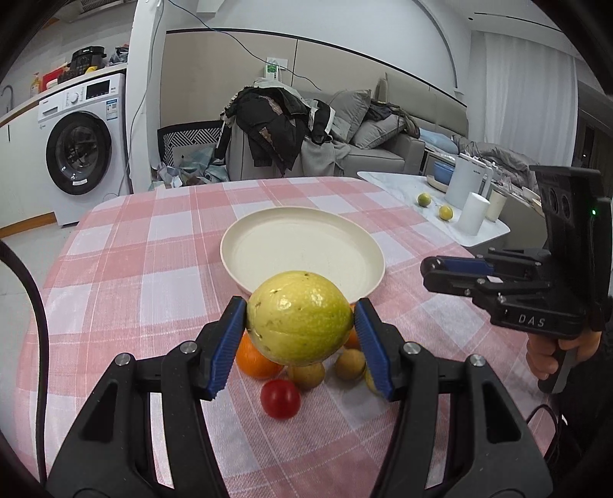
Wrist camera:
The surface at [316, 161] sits 1.210 m from the camera.
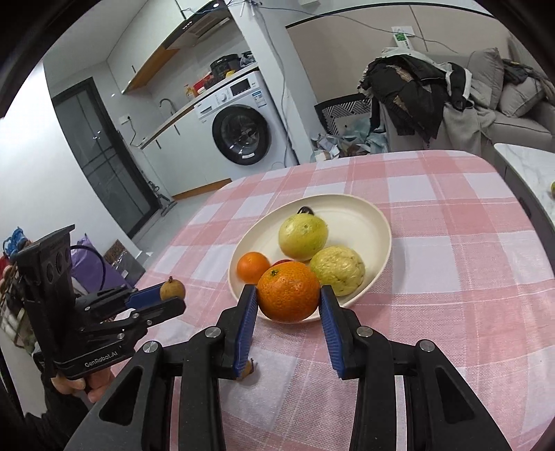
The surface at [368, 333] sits 0.076 m from the camera.
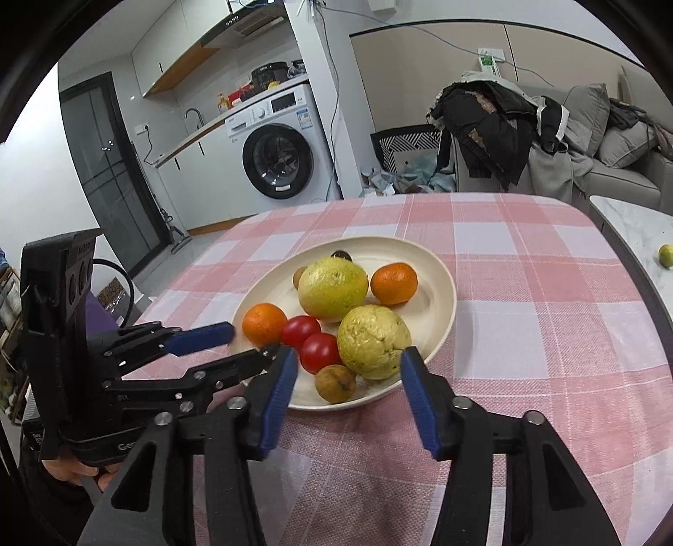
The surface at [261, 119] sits 1.140 m from the camera.
